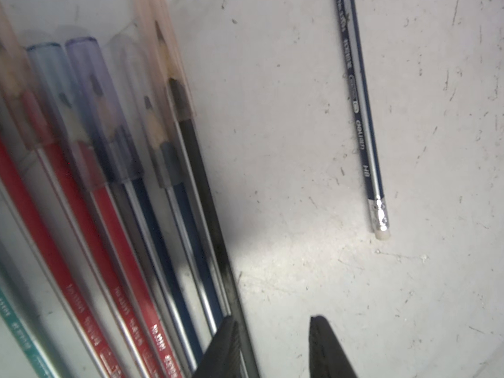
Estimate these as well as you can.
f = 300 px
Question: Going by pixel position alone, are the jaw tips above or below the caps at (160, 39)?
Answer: Below.

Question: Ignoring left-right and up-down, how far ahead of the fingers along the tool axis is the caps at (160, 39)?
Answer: About 55 mm.

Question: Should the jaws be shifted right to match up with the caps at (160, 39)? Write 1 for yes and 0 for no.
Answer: 0

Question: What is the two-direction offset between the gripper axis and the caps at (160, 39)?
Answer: Left: 44 mm, up: 76 mm.

